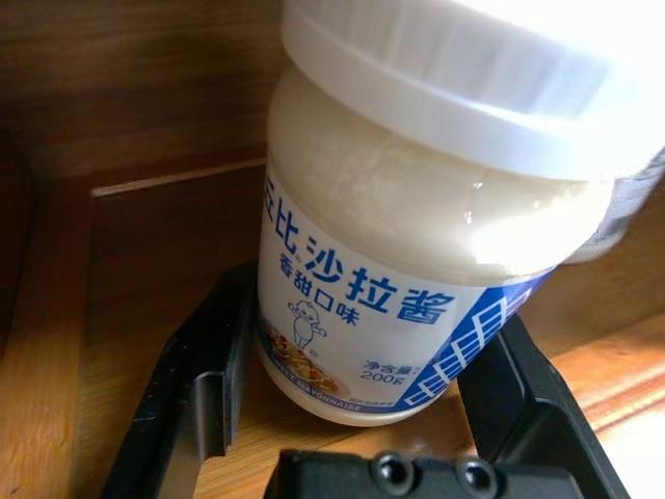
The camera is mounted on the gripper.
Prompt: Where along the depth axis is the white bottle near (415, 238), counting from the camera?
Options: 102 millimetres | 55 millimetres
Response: 55 millimetres

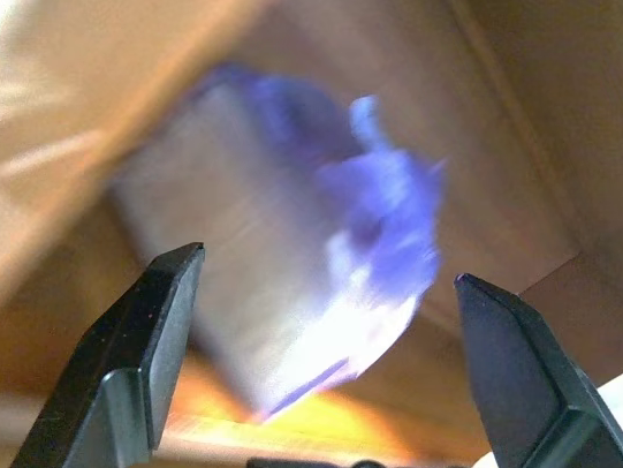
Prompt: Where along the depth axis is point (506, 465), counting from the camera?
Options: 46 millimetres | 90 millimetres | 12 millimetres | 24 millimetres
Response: 90 millimetres

